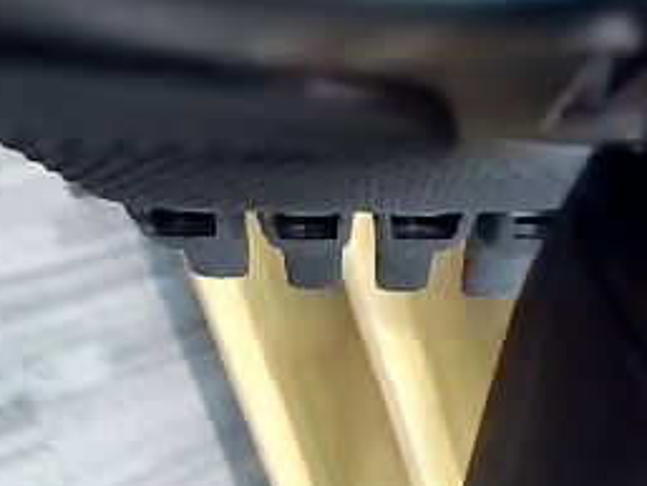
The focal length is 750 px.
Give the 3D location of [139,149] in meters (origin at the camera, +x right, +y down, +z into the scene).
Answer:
(-0.015, -0.007, 0.066)

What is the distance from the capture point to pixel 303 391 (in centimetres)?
58.2

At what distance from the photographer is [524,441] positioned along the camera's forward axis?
59 mm

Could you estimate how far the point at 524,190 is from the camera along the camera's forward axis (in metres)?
0.069

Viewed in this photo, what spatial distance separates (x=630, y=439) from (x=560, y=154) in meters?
0.023

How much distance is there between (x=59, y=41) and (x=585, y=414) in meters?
0.044

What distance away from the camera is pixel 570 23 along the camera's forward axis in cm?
4.8

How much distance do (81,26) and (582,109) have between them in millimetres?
33

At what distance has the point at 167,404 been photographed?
0.707 meters

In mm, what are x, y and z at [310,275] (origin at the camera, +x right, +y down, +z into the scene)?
(-2, 5, 122)

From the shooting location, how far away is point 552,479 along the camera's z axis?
5.6 centimetres

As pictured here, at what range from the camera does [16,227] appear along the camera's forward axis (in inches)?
25.68

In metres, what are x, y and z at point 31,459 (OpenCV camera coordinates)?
(-0.242, 0.180, 0.622)

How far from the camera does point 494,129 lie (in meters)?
0.057

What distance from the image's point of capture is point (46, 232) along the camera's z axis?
0.668 m

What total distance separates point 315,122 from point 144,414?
2.218 ft
